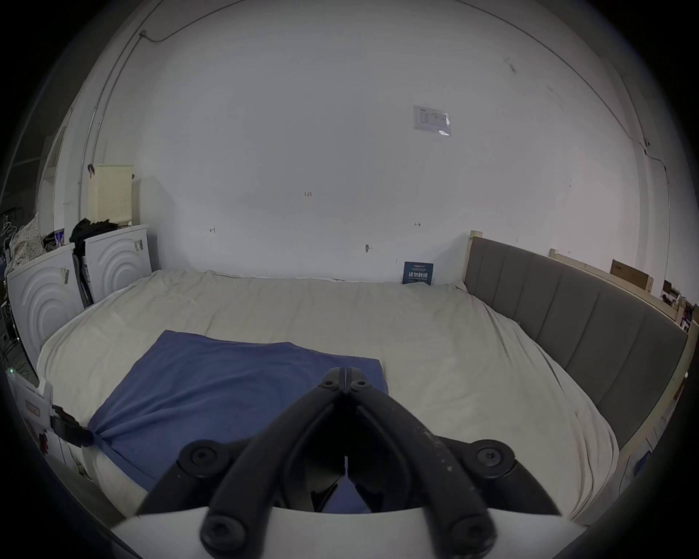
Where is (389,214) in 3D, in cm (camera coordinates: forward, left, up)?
(108.2, -21.9, 35.9)

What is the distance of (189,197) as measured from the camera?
1051mm

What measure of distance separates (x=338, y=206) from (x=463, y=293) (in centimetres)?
81.3

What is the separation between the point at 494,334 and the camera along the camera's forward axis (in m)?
0.571

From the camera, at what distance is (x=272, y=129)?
0.933 metres

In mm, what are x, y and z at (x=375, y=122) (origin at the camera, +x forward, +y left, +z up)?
(919, -144, 868)

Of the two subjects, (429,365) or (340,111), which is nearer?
(429,365)

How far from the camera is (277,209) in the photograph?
3.551ft

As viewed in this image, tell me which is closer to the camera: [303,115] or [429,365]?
[429,365]

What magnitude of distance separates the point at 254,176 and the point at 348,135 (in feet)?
1.914

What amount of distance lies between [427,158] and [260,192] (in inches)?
38.17

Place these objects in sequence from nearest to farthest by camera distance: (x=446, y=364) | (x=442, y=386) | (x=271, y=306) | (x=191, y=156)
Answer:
1. (x=442, y=386)
2. (x=446, y=364)
3. (x=271, y=306)
4. (x=191, y=156)

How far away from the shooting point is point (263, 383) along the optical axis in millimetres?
391

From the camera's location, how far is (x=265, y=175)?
3.354 ft

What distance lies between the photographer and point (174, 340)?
461mm

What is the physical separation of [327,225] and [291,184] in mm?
316

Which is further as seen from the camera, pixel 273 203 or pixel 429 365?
pixel 273 203

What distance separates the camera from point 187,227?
1.114 metres

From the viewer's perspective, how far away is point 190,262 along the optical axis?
1189mm

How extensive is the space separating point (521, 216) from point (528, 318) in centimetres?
92.1

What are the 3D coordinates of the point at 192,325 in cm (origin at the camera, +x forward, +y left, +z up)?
(55.2, 52.8, -15.2)

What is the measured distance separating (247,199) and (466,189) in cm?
128.6

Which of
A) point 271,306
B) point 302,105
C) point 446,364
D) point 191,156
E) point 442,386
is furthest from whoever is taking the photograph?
point 191,156
